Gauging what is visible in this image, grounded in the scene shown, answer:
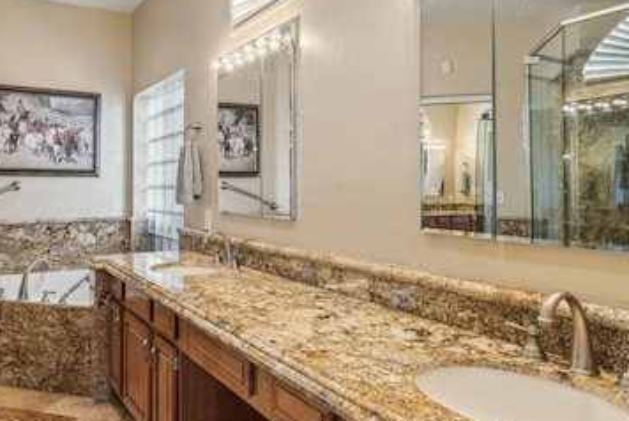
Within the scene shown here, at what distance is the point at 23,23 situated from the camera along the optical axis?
3884mm

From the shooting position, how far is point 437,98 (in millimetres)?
1646

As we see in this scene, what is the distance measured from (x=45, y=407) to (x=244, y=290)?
5.66 feet

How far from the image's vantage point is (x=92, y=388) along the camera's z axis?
2.88m

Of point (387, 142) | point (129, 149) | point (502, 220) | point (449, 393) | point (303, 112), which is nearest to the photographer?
point (449, 393)

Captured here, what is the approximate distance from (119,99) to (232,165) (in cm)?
223

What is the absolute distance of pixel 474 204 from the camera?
1.57 meters

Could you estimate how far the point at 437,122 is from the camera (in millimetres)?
1645

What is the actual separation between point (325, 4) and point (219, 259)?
58.1 inches

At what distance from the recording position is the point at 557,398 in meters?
1.15

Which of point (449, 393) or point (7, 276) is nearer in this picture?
point (449, 393)

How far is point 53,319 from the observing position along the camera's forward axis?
293 cm

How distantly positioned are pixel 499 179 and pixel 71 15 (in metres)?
4.09

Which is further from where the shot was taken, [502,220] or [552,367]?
[502,220]

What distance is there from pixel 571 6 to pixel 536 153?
0.37 meters

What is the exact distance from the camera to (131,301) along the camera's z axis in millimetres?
2398

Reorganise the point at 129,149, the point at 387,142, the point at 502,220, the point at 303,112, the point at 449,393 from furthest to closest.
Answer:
the point at 129,149
the point at 303,112
the point at 387,142
the point at 502,220
the point at 449,393

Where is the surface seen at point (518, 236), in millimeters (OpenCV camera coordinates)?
(543, 66, 1448)

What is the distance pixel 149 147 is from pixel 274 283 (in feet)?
9.44

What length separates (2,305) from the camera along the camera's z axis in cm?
297

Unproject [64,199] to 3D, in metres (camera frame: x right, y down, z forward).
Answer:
(-2.23, -0.10, 4.14)

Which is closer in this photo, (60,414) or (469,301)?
(469,301)

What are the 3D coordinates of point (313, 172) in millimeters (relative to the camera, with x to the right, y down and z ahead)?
(-17, -170, 2188)
